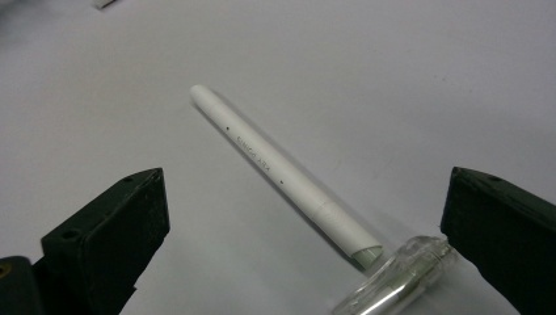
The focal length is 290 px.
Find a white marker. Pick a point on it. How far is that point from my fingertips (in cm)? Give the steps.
Where the fingertips would meet: pixel (299, 179), depth: about 11.2 cm
White marker: pixel (344, 231), depth: about 11.9 cm
Forward = object depth - fingertip depth = 11.9 - 11.2 = 0.7 cm
Right of the fingertips: about 1.9 cm
Down from the fingertips: about 2.3 cm
Distance = sqrt(forward^2 + right^2 + down^2) = sqrt(0.7^2 + 1.9^2 + 2.3^2) = 3.1 cm
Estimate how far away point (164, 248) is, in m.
0.138
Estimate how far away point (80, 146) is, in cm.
19.0
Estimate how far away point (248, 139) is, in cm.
15.3
